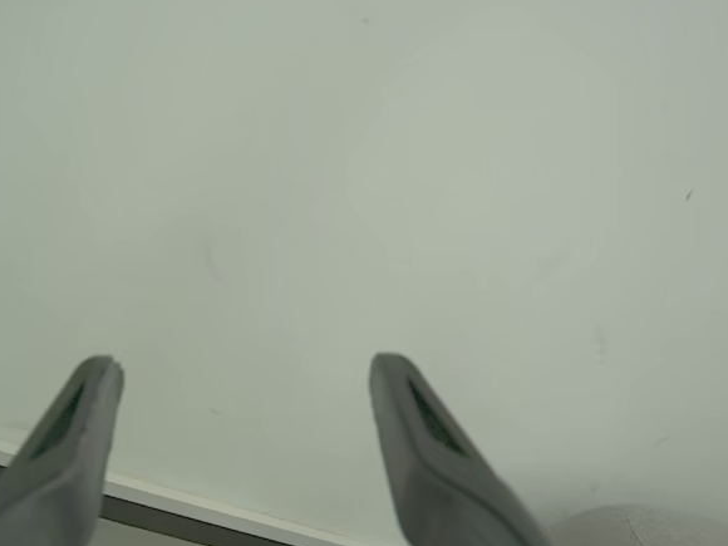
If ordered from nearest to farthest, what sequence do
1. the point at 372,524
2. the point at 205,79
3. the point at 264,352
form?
the point at 205,79, the point at 264,352, the point at 372,524

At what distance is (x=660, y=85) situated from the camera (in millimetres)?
589

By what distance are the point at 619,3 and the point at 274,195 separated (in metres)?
0.319

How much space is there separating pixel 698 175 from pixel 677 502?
0.444 metres

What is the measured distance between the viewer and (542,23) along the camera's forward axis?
21.23 inches

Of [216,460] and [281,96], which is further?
[216,460]

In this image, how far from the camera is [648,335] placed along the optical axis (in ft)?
2.347

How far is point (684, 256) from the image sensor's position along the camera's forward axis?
0.678m

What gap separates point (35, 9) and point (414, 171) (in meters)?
0.342

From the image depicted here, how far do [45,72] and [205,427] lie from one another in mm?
392

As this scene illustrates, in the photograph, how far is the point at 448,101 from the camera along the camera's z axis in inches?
21.58

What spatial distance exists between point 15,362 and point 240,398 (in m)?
0.234

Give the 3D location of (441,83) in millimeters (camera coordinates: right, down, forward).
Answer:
(61, -158, 540)

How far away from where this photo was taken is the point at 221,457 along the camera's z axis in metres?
0.670

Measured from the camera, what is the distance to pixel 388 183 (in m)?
0.568

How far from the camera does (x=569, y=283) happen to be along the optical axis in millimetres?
662

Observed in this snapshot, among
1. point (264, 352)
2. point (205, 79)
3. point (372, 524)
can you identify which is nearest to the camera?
point (205, 79)

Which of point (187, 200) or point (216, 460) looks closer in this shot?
point (187, 200)

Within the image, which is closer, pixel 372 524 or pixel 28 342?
pixel 28 342

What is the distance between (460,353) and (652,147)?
258mm

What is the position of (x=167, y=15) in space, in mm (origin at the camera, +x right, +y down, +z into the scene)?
(-151, -202, 460)

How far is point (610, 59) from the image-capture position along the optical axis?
0.568 meters

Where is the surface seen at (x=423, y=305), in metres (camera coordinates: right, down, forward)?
(0.055, 0.032, 0.634)
